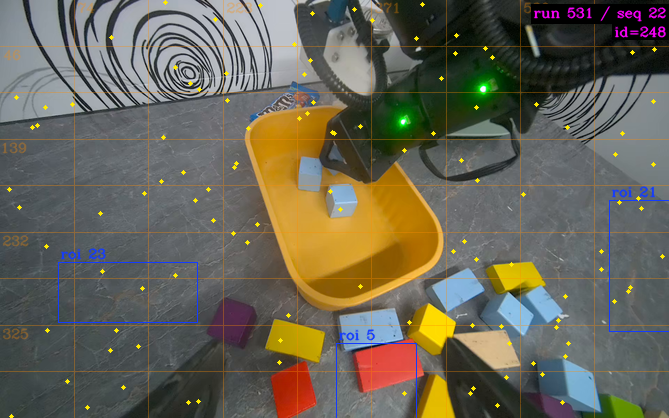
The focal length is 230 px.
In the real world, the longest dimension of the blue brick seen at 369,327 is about 6 cm.
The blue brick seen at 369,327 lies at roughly 23 cm from the camera.
